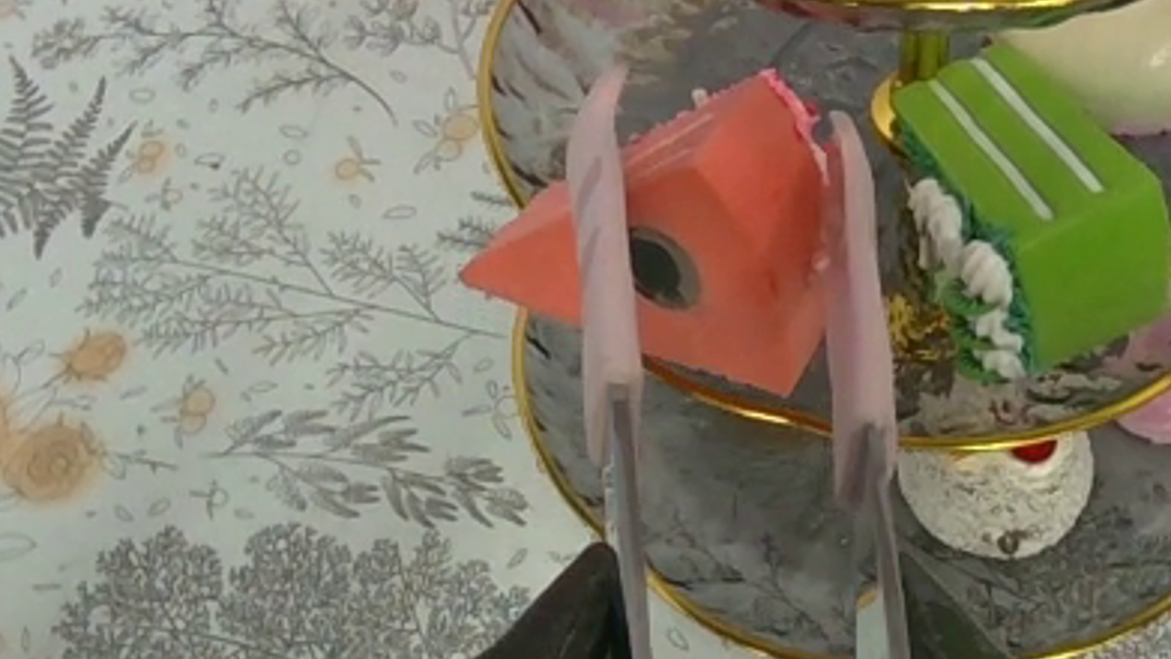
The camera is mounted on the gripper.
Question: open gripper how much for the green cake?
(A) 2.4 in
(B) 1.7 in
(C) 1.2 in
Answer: (B) 1.7 in

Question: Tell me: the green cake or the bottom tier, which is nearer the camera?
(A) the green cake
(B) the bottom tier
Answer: (A) the green cake

